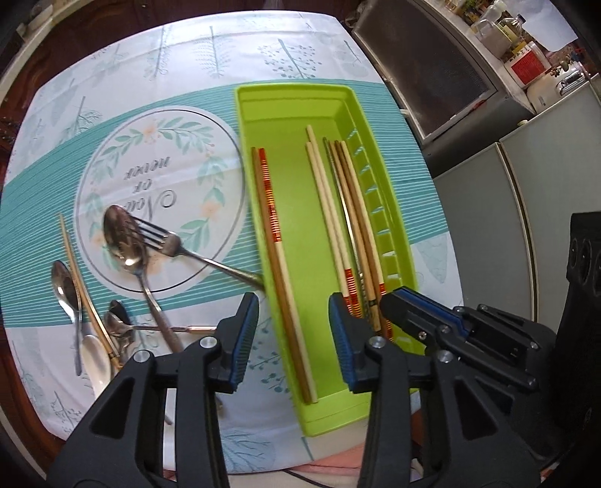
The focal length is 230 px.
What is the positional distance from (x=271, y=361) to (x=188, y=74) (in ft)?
1.10

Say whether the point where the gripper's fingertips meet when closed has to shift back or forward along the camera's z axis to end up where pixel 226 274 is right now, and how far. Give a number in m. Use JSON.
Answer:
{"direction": "forward", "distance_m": 0.056}

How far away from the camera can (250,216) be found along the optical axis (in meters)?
0.20

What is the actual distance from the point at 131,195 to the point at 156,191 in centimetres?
2.9

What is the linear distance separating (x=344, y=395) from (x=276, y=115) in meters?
0.28

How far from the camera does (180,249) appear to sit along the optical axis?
7.13 inches

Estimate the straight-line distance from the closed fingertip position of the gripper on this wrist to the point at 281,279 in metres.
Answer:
0.06

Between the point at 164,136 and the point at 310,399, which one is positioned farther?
the point at 164,136

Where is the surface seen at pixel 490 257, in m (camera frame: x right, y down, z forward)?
(0.484, 0.054, 0.417)

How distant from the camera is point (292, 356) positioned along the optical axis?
177mm

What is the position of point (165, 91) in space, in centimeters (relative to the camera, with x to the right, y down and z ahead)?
(-15.7, -17.5, 20.8)

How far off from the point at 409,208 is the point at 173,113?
28.4cm

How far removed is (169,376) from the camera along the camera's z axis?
0.199 feet

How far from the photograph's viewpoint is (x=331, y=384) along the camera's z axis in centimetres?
18.0

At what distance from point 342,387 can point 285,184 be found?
0.650 feet

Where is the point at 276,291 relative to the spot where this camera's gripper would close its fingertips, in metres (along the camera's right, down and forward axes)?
(-0.014, 0.010, 0.054)

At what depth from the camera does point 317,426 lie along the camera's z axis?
0.13m

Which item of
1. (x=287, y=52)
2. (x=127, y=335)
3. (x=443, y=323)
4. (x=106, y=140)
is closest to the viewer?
(x=443, y=323)

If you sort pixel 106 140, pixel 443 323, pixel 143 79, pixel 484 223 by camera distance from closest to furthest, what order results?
pixel 443 323, pixel 106 140, pixel 143 79, pixel 484 223

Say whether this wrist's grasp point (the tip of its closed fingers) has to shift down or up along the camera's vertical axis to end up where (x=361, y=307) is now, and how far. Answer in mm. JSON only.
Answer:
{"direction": "down", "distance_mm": 30}

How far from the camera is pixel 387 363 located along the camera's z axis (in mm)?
63

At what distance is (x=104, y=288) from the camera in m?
0.16

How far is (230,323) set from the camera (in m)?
0.09

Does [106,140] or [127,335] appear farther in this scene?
[106,140]

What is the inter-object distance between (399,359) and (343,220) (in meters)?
0.16

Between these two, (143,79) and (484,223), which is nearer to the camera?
(143,79)

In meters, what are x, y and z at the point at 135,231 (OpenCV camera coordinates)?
(-0.134, -0.003, 0.162)
